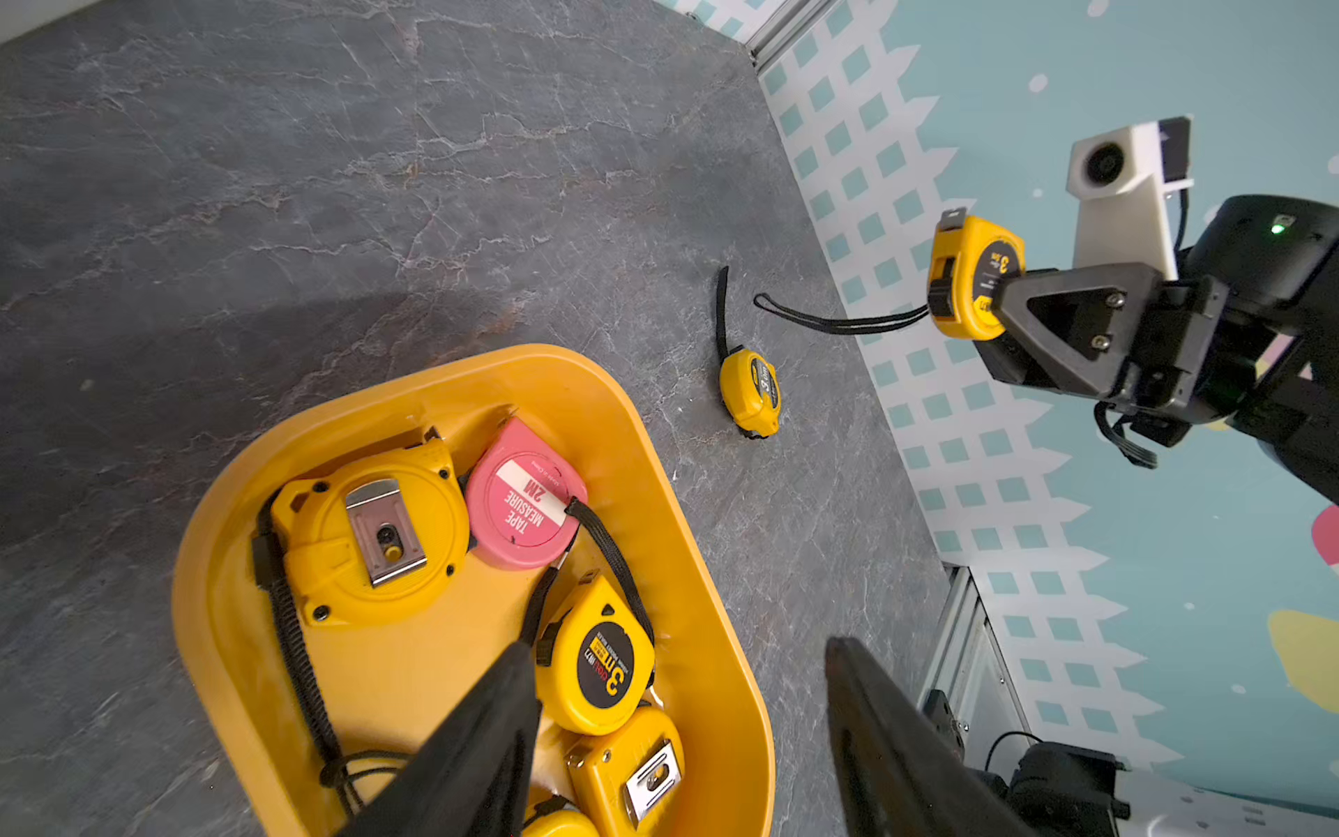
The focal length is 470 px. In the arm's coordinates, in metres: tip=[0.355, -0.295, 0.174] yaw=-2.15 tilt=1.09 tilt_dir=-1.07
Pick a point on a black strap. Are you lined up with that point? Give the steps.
Black strap: at (579, 510)
Going straight down, the gripper lands at: (434, 653)
Offset right in the picture ≈ 0.044 m
Offset up in the picture ≈ 0.059 m
Picture right, in the arm's axes = (cos(yaw), sin(yaw)) = (cos(-2.15), sin(-2.15)) = (-0.547, -0.837)
Picture up, in the arm's axes = (-sin(yaw), cos(yaw)) = (0.837, -0.547)
Move = offset right × picture right + offset up × picture up = 0.044 × (-0.547, -0.837) + 0.059 × (0.837, -0.547) = (0.025, -0.069) m
New position = tip + move = (0.355, -0.295) + (0.025, -0.069) = (0.380, -0.364) m
Length of the move = √(0.025² + (-0.069)²) = 0.073 m
Lined up (within 0.02 m)? 0.073 ≥ 0.02, so no
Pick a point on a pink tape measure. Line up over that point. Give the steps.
Pink tape measure: at (523, 483)
Going straight down, the gripper lands at: (434, 653)
Offset right in the picture ≈ 0.019 m
Offset up in the picture ≈ 0.069 m
Picture right, in the arm's axes = (cos(yaw), sin(yaw)) = (cos(-2.15), sin(-2.15)) = (-0.547, -0.837)
Picture up, in the arm's axes = (-sin(yaw), cos(yaw)) = (0.837, -0.547)
Move = offset right × picture right + offset up × picture up = 0.019 × (-0.547, -0.837) + 0.069 × (0.837, -0.547) = (0.047, -0.054) m
New position = tip + move = (0.355, -0.295) + (0.047, -0.054) = (0.402, -0.349) m
Length of the move = √(0.047² + (-0.054)²) = 0.072 m
Already lined up (within 0.02 m)? 0.072 ≥ 0.02, so no
